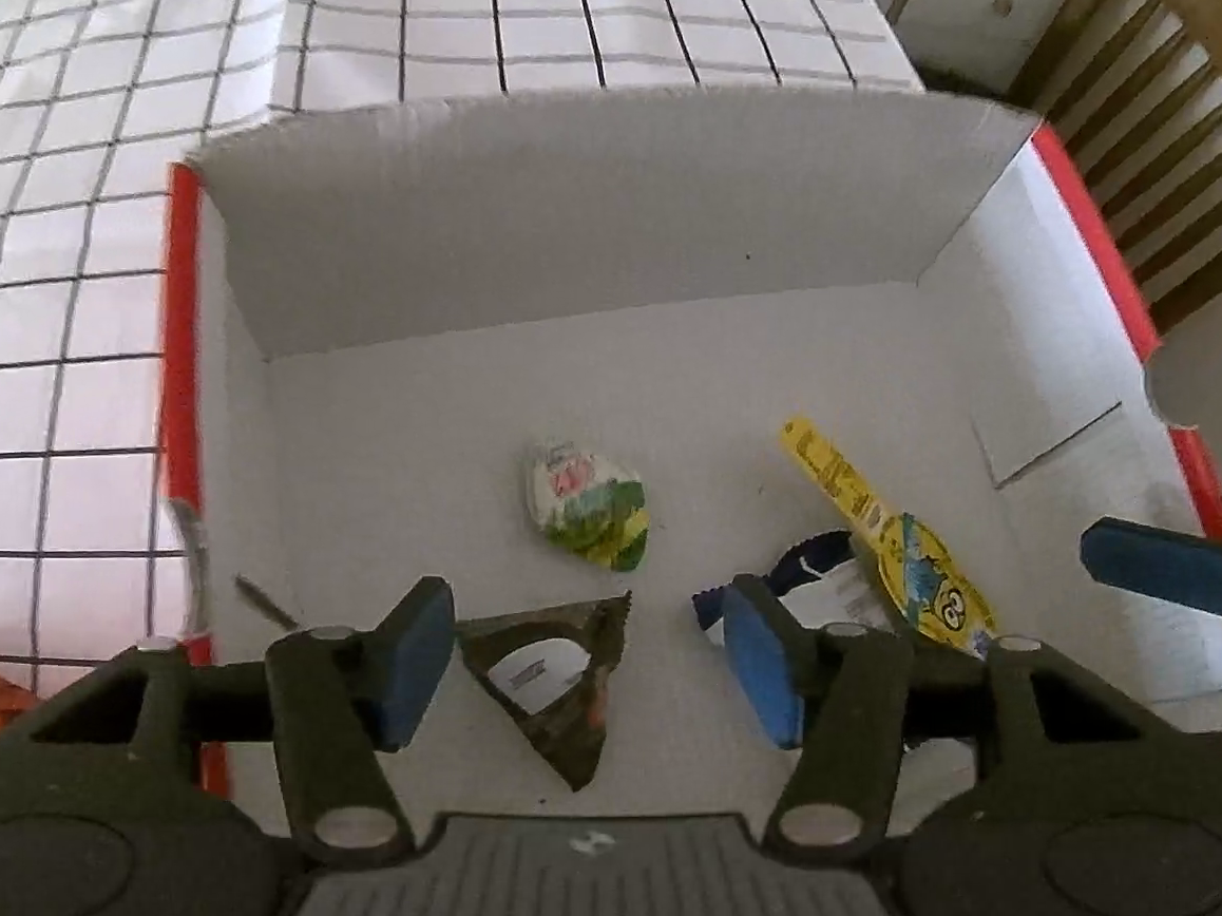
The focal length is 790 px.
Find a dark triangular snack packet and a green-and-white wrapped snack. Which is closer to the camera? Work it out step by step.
Dark triangular snack packet: at (555, 678), depth ≈ 19.7 cm
Green-and-white wrapped snack: at (587, 510), depth ≈ 24.5 cm
Depths: 19.7 < 24.5
Closer: dark triangular snack packet
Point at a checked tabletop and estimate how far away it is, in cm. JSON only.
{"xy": [70, 123], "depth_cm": 29.8}
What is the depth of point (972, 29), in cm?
83.9
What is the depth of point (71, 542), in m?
0.23
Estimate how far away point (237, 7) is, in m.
0.34
